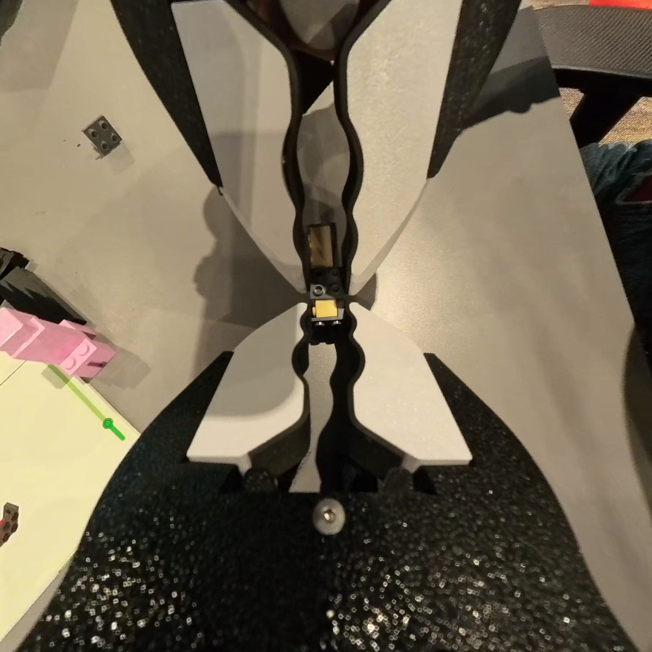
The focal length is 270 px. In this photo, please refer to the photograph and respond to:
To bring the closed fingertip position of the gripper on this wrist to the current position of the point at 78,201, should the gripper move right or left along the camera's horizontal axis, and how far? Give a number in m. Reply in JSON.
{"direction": "left", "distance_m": 0.152}

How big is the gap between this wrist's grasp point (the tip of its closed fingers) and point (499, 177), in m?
0.14

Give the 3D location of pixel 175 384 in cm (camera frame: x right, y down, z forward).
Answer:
(-7.6, 3.0, 13.8)

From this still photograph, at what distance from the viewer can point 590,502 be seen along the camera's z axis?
0.12 m

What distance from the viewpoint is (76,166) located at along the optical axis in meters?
0.17

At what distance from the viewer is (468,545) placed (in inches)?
1.82

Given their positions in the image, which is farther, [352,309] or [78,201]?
[78,201]

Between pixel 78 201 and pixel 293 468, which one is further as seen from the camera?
pixel 78 201

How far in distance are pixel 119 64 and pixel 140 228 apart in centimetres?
14.4

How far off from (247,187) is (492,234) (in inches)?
5.56

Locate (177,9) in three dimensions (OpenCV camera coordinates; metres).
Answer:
(-0.035, -0.074, 0.064)

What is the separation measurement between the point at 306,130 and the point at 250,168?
4.92 inches

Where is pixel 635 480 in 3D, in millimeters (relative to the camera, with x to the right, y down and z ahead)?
(141, 70, 124)

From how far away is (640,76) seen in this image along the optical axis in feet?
0.85

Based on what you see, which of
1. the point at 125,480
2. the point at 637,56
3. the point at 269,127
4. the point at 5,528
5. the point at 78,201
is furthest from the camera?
the point at 637,56

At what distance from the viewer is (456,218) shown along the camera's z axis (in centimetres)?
16.3

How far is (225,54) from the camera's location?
69 mm

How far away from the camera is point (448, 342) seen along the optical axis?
14.3 centimetres

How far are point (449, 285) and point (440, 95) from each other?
95mm

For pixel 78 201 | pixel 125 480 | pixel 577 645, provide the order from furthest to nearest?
pixel 78 201 → pixel 125 480 → pixel 577 645

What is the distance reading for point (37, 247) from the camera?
0.523ft

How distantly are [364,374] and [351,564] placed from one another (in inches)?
1.92

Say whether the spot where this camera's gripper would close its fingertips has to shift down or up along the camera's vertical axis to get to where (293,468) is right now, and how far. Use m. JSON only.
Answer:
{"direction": "down", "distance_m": 0.075}

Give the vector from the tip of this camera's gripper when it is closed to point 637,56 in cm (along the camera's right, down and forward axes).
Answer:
(30.1, -25.2, 12.1)

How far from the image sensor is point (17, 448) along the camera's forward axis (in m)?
0.13

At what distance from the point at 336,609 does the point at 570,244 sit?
0.662ft
